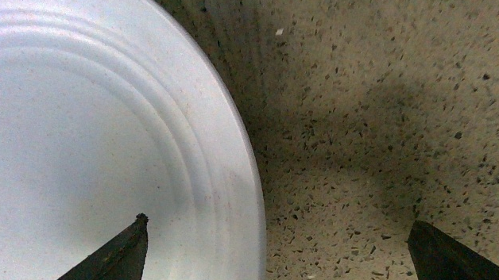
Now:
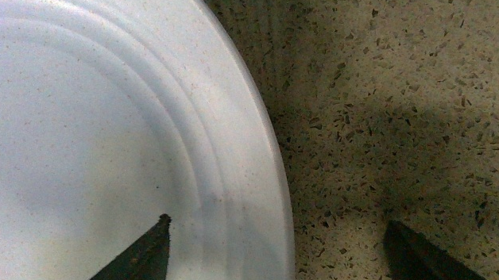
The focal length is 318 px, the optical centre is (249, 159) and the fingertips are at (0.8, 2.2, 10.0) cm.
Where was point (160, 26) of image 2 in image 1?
[162, 57]
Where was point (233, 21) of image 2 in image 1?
[220, 52]
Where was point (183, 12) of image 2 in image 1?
[180, 47]
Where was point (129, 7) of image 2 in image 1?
[136, 42]
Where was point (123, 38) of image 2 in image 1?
[130, 65]
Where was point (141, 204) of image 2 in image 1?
[144, 201]
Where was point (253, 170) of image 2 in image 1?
[236, 172]
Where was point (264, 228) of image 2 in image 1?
[243, 220]
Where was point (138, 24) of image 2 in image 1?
[144, 55]
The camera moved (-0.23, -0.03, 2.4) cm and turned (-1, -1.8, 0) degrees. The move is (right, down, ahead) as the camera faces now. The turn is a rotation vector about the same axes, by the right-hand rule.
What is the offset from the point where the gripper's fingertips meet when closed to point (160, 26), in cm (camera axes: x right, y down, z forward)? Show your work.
Match in image 1: (162, 57)
Lens distortion: small
Corrected for the turn = (162, 57) rotated by (1, 1.8, 0) degrees = (172, 52)
Shift in y = 52 - 26 = 26 px
Pixels from centre = 52 - 159 = -107 px
Depth = (focal length * move down - pixels from centre * move ahead) / shift = (318 * (-0.03) - (-107) * 2.4) / 26 = (-9.54 - (-256.8)) / 26 = 247.26 / 26 = 9.5 cm
Right of the camera = (x - centre x) * depth / focal length = (160 - 249) * 9.5 / 318 = -2.7 cm
Down from the camera = (y - centre y) * depth / focal length = (26 - 159) * 9.5 / 318 = -4.0 cm
Offset = (right, down, depth) - fingertips = (-2.7, -4.0, 9.5) - (0.8, 2.2, 10.0) = (-3.5, -6.2, -0.5) cm
Between the fingers? no
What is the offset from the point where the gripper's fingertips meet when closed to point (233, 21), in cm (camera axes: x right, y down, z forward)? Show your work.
Match in image 1: (220, 52)
Lens distortion: small
Corrected for the turn = (220, 52) rotated by (1, 1.8, 0) degrees = (230, 46)
Shift in y = 46 - 21 = 25 px
Pixels from centre = 46 - 159 = -113 px
Depth = (focal length * move down - pixels from centre * move ahead) / shift = (318 * (-0.03) - (-113) * 2.4) / 25 = (-9.54 - (-271.2)) / 25 = 261.66 / 25 = 10.5 cm
Right of the camera = (x - centre x) * depth / focal length = (233 - 249) * 10.5 / 318 = -0.5 cm
Down from the camera = (y - centre y) * depth / focal length = (21 - 159) * 10.5 / 318 = -4.6 cm
Offset = (right, down, depth) - fingertips = (-0.5, -4.6, 10.5) - (0.8, 2.2, 10.0) = (-1.3, -6.8, 0.5) cm
Between the fingers? no
